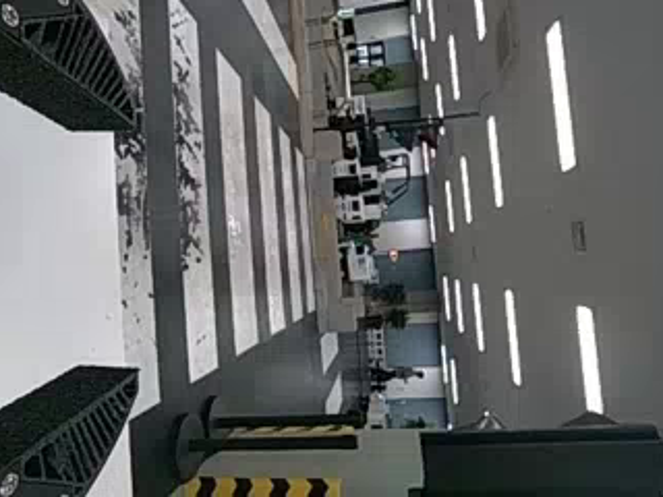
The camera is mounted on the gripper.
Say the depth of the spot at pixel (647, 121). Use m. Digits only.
2.76
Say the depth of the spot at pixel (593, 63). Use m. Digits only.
3.35
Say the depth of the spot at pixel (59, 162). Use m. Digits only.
0.51
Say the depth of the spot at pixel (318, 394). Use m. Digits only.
6.01
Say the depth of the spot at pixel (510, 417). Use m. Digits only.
6.52
